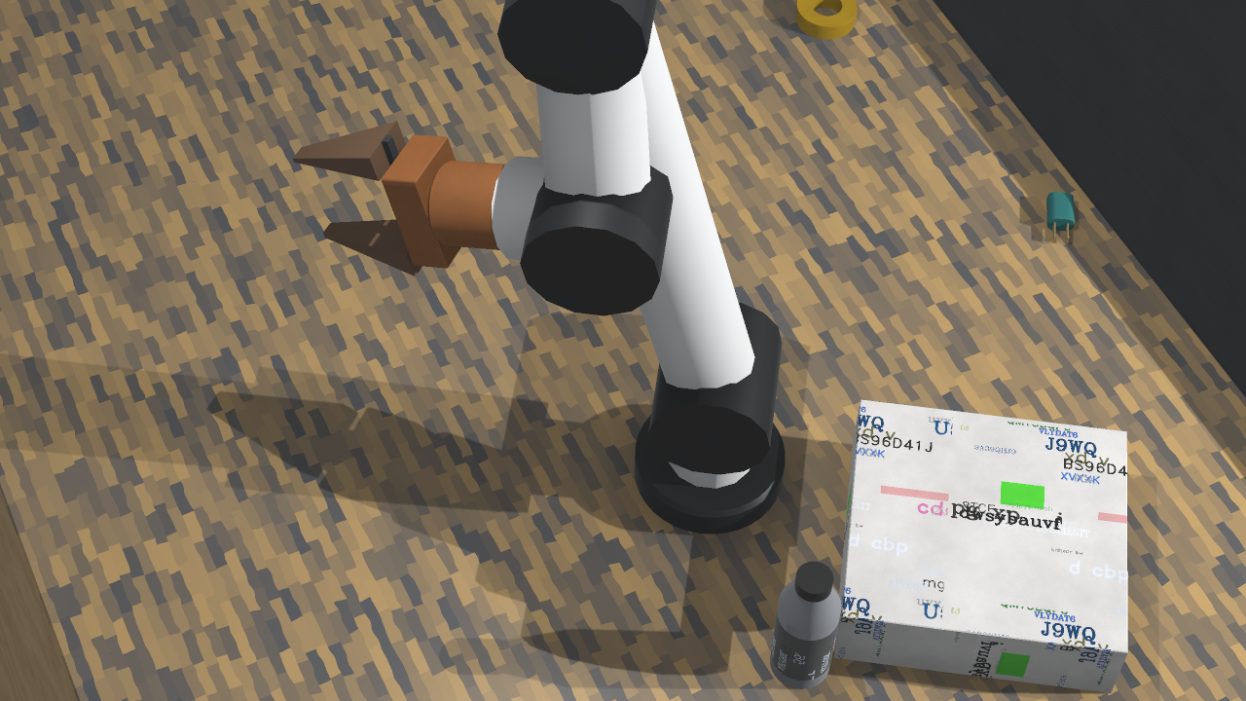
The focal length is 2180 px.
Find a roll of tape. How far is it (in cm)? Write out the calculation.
Position in the image: (825, 22)
Edge pixels: (796, 19), (855, 19)
Size in pixels = 855 - 796 = 59 px
Real size: about 6.1 cm
Distance = focal length * real size / size in pixels = 2180 * 6.1 / 59 = 225.4 cm
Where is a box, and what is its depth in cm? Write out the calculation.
Position in the image: (985, 547)
Edge pixels: (845, 529), (1126, 563)
Size in pixels = sqrt((1126 - 845)^2 + (563 - 529)^2) = 283 px
Real size: about 23.5 cm
Distance = focal length * real size / size in pixels = 2180 * 23.5 / 283 = 181.0 cm
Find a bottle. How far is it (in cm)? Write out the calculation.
Position in the image: (805, 627)
Edge pixels: (776, 619), (836, 630)
Size in pixels = sqrt((836 - 776)^2 + (630 - 619)^2) = 61 px
Real size: about 4.9 cm
Distance = focal length * real size / size in pixels = 2180 * 4.9 / 61 = 175.1 cm
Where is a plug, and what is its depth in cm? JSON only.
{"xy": [1060, 212], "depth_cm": 211.5}
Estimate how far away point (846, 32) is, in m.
2.277
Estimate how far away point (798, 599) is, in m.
1.735
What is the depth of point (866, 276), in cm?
208.7
